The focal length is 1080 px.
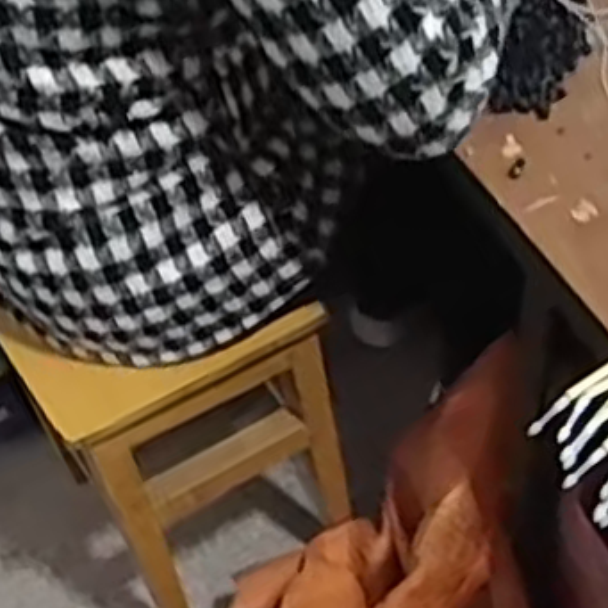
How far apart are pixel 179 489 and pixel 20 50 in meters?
0.45

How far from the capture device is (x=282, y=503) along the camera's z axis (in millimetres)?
1323

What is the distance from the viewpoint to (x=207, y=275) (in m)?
0.82

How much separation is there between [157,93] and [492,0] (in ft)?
0.73

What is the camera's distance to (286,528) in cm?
130.3

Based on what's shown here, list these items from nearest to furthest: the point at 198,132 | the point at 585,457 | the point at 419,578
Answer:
1. the point at 585,457
2. the point at 198,132
3. the point at 419,578

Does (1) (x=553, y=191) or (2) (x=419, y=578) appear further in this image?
(2) (x=419, y=578)

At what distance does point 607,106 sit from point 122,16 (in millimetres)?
327

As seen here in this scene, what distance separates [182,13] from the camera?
71.2cm

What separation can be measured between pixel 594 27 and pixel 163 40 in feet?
1.04

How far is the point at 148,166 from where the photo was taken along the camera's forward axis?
76.7 cm

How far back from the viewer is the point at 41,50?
2.251 ft

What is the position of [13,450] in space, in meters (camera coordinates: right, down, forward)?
(-0.356, 0.184, 1.386)

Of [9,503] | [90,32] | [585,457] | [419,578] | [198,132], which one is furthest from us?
[9,503]

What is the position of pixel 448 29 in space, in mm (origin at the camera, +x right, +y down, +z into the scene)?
(84, -154, 639)

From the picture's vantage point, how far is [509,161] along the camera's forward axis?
737mm

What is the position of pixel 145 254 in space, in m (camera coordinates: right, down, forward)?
(-0.110, -0.033, 0.800)

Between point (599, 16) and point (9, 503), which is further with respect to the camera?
point (9, 503)

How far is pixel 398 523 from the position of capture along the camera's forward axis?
3.515 ft

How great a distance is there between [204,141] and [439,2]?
0.22 m

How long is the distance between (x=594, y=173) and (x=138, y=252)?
1.056 ft

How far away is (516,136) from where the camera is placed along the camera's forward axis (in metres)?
0.76

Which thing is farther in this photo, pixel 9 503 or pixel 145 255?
pixel 9 503
